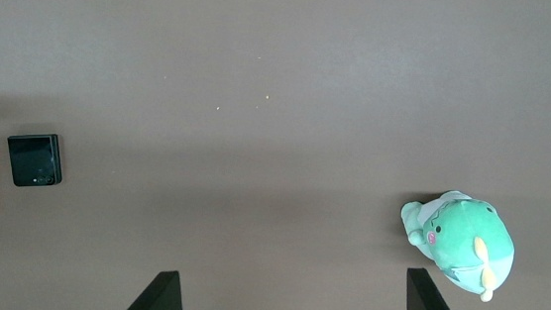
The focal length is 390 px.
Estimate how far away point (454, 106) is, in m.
0.604
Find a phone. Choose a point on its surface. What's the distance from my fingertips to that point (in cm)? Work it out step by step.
Where the fingertips would meet: pixel (294, 276), depth ≈ 16.4 cm
Phone: pixel (36, 159), depth ≈ 61.7 cm
Forward = object depth - fingertip depth = 61.7 - 16.4 = 45.3 cm
Right of the fingertips ≈ -45.0 cm
Down from the fingertips ≈ -2.3 cm
Total distance = √(forward² + right² + down²) = √(45.3² + (-45.0)² + (-2.3)²) = 63.9 cm
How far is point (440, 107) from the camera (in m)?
0.605
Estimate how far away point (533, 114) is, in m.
0.601
